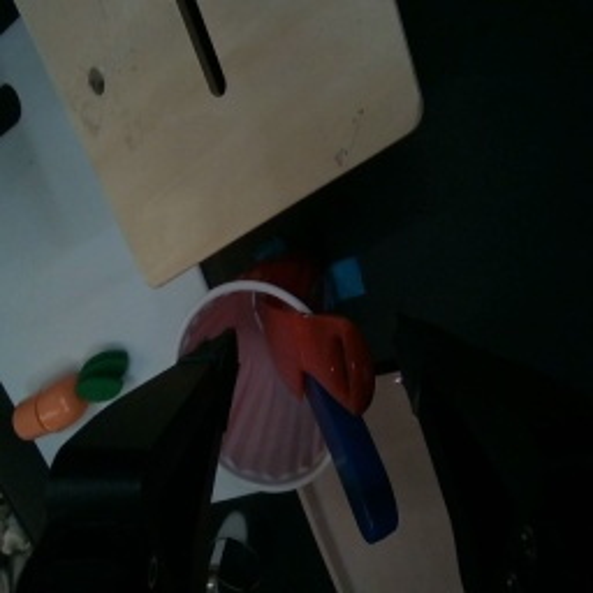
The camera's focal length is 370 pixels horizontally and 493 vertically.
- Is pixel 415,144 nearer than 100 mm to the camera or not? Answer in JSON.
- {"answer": false}
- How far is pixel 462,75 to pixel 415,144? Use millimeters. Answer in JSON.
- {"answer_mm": 42}
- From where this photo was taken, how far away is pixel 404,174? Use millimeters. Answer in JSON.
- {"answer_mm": 261}
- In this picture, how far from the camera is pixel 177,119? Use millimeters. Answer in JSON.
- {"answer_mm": 168}
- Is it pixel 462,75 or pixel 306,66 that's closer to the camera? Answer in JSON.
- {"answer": "pixel 306,66"}
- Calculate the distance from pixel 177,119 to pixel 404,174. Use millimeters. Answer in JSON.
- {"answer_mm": 162}
